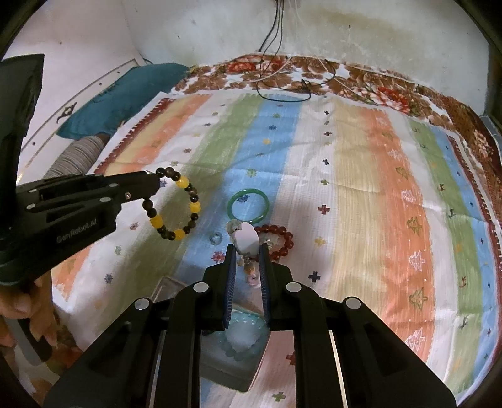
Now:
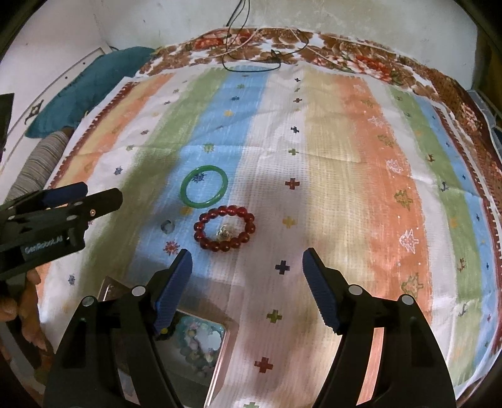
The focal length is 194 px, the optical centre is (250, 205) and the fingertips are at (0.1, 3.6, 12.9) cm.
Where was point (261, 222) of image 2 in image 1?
[298, 240]
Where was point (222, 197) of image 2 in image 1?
[265, 217]
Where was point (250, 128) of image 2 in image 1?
[288, 158]
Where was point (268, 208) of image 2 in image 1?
[303, 229]
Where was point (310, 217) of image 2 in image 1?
[337, 238]
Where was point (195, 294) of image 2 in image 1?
[239, 297]
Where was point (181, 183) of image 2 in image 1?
[227, 202]
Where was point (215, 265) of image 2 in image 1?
[258, 273]
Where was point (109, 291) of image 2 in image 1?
[161, 290]
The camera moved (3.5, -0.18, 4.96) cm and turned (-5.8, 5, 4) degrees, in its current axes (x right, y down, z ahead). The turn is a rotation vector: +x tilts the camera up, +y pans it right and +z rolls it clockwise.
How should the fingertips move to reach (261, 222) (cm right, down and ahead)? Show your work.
Match in image 1: (298, 240)
Lens distortion: too large to triangulate
Depth ≈ 24.1 cm
Right of the camera = (x - centre x) × depth / focal length = (261 - 250) × 24.1 / 194 = 1.4 cm
Down from the camera = (y - centre y) × depth / focal length = (222 - 205) × 24.1 / 194 = 2.1 cm
Offset = (right, down, depth) - fingertips = (1.4, 2.1, 24.1) - (0.1, 3.6, 12.9) = (1.3, -1.5, 11.2) cm
Between the fingers? no
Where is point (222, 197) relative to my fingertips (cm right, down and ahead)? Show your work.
Match in image 1: (265, 217)
Lens distortion: small
Corrected for the turn = (265, 217) rotated by (5.8, -5, -4) degrees = (248, 197)
Parallax in x = 248 - 222 = 26 px
Pixels from centre = 248 - 250 = -2 px
Depth = (focal length × move right - pixels from centre × move ahead) / parallax = (194 × 3.5 - (-2) × 4.96) / 26 = (679 - (-9.92)) / 26 = 688.92 / 26 = 26.5 cm
Right of the camera = (x - centre x) × depth / focal length = (222 - 250) × 26.5 / 194 = -3.8 cm
Down from the camera = (y - centre y) × depth / focal length = (197 - 205) × 26.5 / 194 = -1.1 cm
Offset = (right, down, depth) - fingertips = (-3.8, -1.1, 26.5) - (0.1, 3.6, 12.9) = (-3.9, -4.7, 13.6) cm
Between the fingers? no
